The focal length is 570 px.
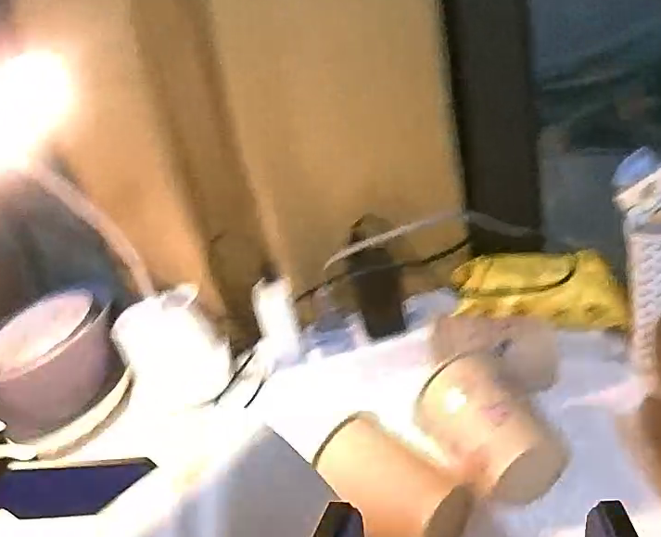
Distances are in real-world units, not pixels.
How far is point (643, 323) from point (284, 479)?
330 millimetres

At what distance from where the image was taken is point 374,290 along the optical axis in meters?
0.457

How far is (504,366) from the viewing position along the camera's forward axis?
0.346m

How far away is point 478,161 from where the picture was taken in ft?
1.589

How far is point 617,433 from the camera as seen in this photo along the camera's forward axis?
0.335 metres

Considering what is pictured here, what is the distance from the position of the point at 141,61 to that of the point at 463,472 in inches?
15.00

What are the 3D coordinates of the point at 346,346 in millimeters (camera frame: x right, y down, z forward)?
(13, 64, 474)

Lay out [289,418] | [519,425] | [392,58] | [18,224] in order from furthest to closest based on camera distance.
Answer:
[18,224] > [289,418] > [392,58] > [519,425]

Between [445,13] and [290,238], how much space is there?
0.758ft

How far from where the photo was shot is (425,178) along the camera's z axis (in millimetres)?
459

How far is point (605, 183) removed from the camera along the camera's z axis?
1.749 ft

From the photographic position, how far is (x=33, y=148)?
0.467 meters

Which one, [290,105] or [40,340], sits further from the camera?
[40,340]

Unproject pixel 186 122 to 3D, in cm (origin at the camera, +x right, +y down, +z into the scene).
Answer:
(-12.4, -12.3, 46.3)

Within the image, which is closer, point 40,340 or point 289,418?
point 289,418

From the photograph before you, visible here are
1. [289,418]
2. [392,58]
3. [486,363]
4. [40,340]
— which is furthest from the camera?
[40,340]

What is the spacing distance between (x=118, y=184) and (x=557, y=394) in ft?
1.314

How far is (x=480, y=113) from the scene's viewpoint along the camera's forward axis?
470 millimetres

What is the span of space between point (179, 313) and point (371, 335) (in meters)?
0.178

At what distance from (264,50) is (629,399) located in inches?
14.89

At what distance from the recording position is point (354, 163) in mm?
458

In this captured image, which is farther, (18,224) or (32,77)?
(18,224)

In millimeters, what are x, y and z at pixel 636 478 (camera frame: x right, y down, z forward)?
(184, 126, 295)
